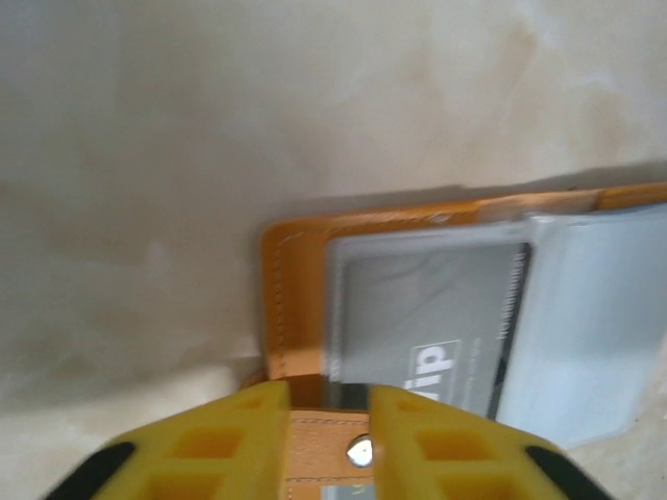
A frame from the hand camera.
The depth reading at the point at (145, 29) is 0.072 m.
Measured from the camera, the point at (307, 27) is 0.082 m away.
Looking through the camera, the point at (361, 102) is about 0.091 m away.
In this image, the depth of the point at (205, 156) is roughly 0.084 m.
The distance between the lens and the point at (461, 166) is 0.107 m.
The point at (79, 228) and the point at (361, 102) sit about 0.064 m from each other.
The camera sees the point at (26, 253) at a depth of 0.078 m.
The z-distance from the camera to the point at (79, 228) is 0.080 m.
